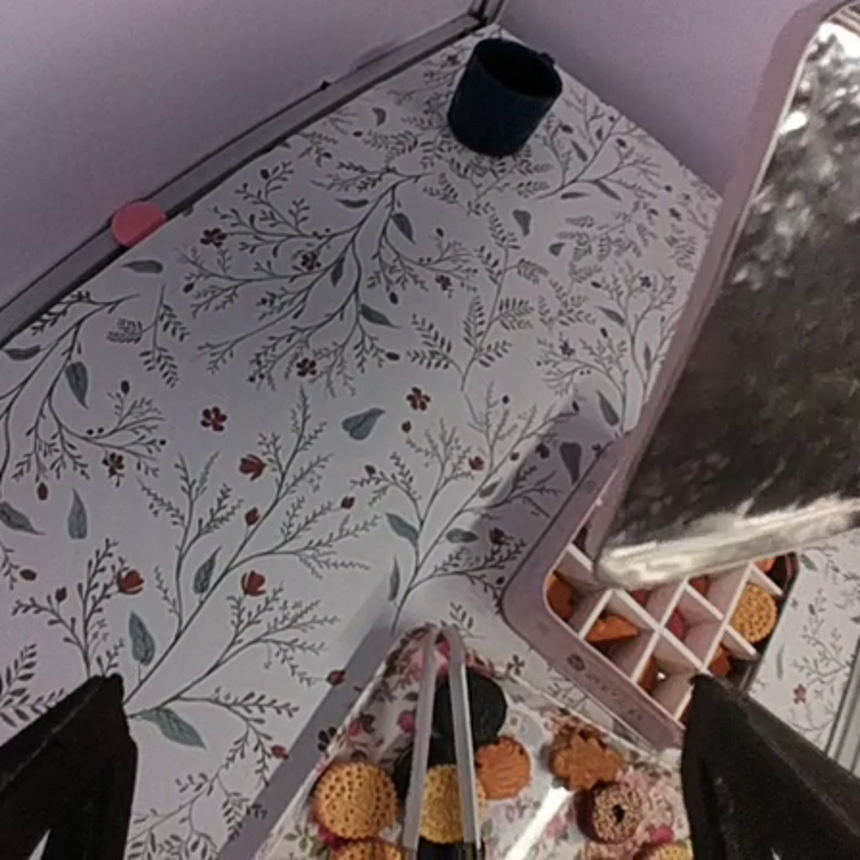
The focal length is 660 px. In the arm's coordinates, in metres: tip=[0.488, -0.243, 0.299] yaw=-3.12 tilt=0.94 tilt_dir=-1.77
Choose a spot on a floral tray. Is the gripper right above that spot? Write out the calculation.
Floral tray: at (531, 826)
Where the gripper would land: (261, 698)
Offset right in the picture ≈ 0.169 m
Offset up in the picture ≈ -0.086 m
Picture right, in the arm's axes = (cos(yaw), sin(yaw)) = (cos(-3.12), sin(-3.12)) = (-1.000, -0.022)
Picture up, in the arm's axes = (-sin(yaw), cos(yaw)) = (0.022, -1.000)
Move = offset right × picture right + offset up × picture up = 0.169 × (-1.000, -0.022) + (-0.086) × (0.022, -1.000) = (-0.171, 0.082) m
Target = tip + move = (0.488, -0.243) + (-0.171, 0.082) = (0.317, -0.161) m
Distance to move = √((-0.171)² + 0.082²) = 0.190 m
Lined up (within 0.02 m)? 0.190 ≥ 0.02, so no
